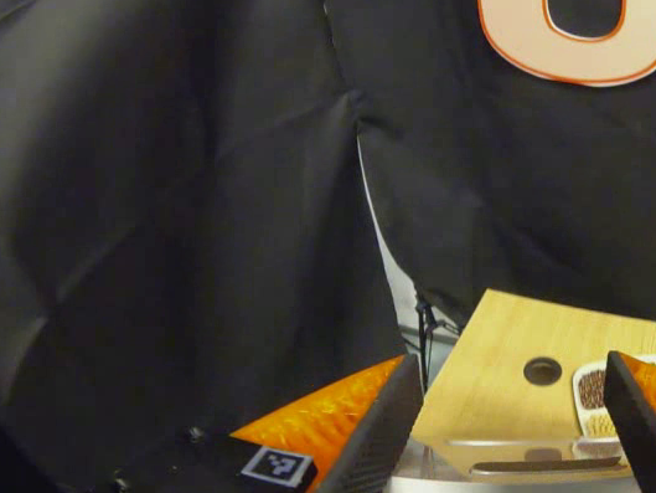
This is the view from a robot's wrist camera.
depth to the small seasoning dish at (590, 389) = 16 in
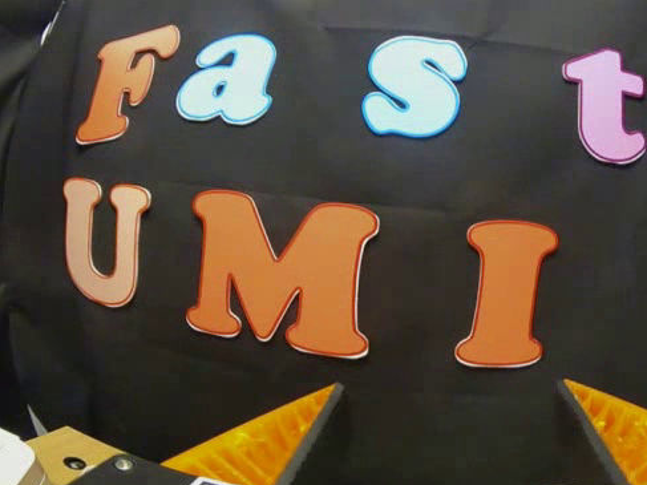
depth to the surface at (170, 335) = 33 in
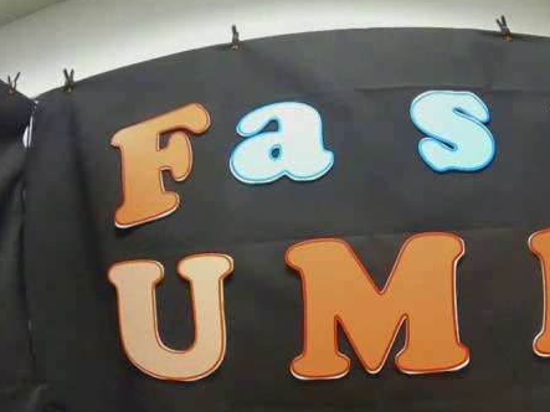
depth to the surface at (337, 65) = 38 in
